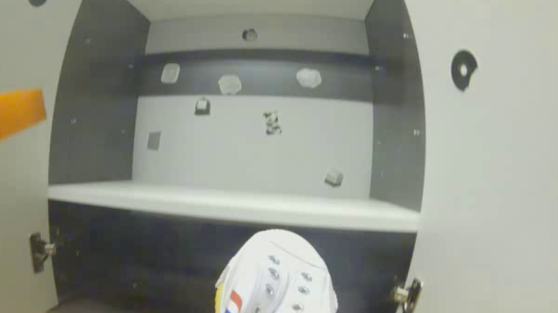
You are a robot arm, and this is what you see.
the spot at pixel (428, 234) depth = 10.5 inches
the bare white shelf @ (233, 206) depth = 11.7 inches
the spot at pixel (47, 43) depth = 11.6 inches
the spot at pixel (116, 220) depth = 19.6 inches
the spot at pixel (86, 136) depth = 16.8 inches
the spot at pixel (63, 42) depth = 12.9 inches
